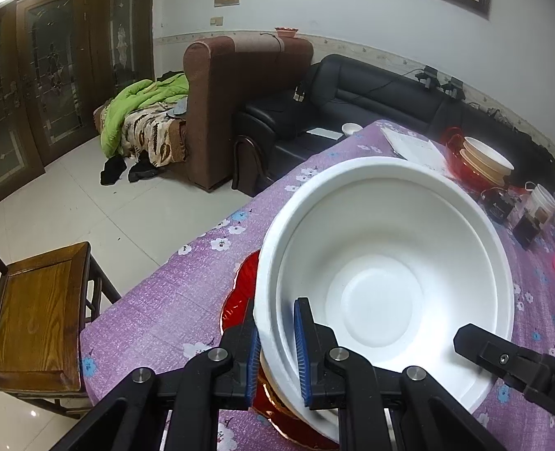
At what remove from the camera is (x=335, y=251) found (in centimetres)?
14.9

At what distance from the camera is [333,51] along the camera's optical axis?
1.513m

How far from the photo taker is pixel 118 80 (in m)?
2.173

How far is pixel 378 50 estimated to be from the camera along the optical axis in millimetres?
1341

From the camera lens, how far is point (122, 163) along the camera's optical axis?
169.7 centimetres

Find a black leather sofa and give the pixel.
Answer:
[372, 90]

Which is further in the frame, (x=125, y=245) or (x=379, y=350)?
(x=125, y=245)

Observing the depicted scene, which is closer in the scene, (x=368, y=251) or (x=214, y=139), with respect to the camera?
(x=368, y=251)

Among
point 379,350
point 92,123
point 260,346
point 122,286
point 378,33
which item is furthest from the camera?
point 92,123

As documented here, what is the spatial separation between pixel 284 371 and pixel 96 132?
3.150 m

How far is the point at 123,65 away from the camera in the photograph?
211.1 cm

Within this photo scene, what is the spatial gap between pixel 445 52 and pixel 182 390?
1909 mm

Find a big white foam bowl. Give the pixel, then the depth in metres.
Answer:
(384, 283), 0.152 metres

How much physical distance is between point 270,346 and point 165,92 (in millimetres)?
2233

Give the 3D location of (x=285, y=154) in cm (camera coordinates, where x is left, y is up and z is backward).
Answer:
(-4.1, 35.7, -123.7)

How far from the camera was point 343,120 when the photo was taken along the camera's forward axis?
1419 mm

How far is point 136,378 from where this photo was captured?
60mm

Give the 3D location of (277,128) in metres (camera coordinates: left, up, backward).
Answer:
(-0.002, 0.495, -1.230)

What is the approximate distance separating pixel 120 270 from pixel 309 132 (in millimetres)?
1267
